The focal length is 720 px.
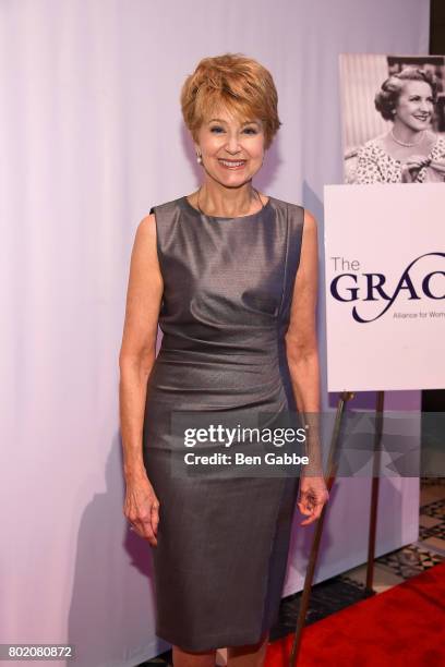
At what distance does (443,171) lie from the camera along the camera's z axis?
8.46ft

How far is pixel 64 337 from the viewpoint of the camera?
2.37 meters

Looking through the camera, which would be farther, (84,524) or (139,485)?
(84,524)

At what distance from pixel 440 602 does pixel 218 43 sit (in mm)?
2453

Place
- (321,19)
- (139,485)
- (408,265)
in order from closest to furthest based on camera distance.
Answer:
1. (139,485)
2. (408,265)
3. (321,19)

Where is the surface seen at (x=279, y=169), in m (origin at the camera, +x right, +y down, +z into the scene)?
(0.24, -0.68, 3.00)

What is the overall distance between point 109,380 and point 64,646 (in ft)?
3.05

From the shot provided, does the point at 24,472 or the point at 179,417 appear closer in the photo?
the point at 179,417

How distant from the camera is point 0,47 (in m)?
2.11

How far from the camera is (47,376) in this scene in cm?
233

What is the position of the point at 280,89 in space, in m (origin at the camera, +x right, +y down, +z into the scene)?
(0.24, -0.99, 2.92)

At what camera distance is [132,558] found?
2650mm

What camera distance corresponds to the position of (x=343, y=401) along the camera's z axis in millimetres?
2379

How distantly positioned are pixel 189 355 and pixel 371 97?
4.18 ft

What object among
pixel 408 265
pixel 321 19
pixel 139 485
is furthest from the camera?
pixel 321 19

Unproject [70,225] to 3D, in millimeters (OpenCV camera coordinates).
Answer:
(-493, -352, 2332)

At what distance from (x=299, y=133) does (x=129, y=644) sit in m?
2.13

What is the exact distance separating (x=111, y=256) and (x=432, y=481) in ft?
10.9

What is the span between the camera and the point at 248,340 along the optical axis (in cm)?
190

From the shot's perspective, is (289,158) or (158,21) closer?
(158,21)

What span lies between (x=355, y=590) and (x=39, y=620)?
4.96 feet

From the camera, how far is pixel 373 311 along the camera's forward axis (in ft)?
7.53

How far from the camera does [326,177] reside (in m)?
3.15
